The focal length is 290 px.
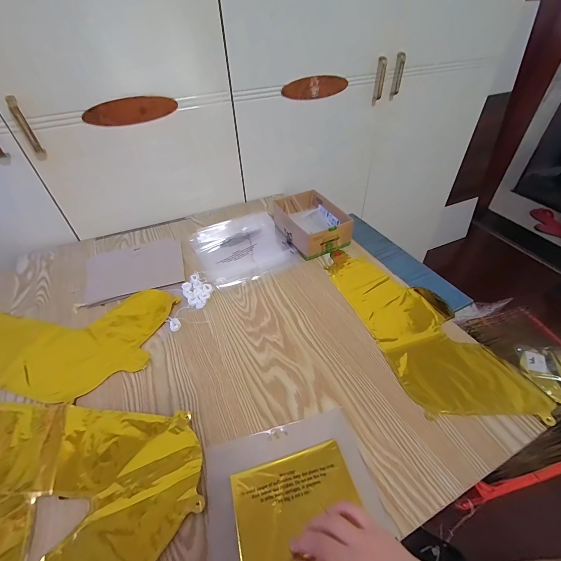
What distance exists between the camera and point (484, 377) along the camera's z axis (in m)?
0.444

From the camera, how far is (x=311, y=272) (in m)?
0.627

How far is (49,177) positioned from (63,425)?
544 millimetres

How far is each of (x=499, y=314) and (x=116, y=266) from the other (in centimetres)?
102.4

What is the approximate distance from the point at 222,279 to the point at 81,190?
40.9cm

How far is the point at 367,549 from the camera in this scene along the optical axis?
0.862 ft

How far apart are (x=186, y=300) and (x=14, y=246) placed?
814mm

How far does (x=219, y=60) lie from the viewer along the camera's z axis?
650 millimetres

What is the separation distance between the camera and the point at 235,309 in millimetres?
563

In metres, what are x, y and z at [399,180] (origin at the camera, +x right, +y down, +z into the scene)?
(0.527, -0.447, 1.275)

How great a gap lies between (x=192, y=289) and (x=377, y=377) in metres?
0.390

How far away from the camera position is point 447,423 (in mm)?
397

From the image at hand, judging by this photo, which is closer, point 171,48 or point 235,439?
point 235,439

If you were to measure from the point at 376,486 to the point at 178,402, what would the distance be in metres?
0.289

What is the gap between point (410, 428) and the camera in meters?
0.393

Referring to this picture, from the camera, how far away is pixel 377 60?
0.797 metres

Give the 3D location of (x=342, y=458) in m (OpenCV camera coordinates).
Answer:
(0.078, 0.225, 0.361)

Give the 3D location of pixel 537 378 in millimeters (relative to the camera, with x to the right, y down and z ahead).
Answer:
(630, 239, 701)

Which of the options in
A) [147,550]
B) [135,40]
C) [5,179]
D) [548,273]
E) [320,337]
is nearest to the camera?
[147,550]

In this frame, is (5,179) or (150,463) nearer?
(150,463)

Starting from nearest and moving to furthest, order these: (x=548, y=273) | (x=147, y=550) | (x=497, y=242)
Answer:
(x=147, y=550), (x=548, y=273), (x=497, y=242)

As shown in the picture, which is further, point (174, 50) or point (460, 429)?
point (174, 50)

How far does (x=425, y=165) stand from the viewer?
47.84 inches
